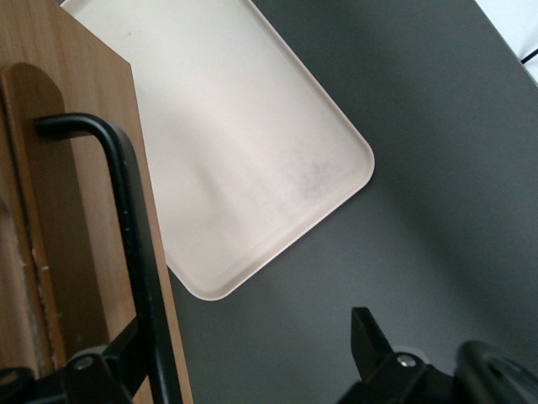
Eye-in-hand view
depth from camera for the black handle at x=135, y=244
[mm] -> Around 122 mm.
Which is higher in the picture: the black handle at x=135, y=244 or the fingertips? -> The black handle at x=135, y=244 is higher in the picture.
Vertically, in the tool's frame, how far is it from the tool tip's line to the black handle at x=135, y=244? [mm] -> I'd say 41 mm up.
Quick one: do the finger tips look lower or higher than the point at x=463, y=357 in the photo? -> In the photo, the finger tips appear higher than the point at x=463, y=357.
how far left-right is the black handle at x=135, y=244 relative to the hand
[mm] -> 42 mm to the left, approximately.
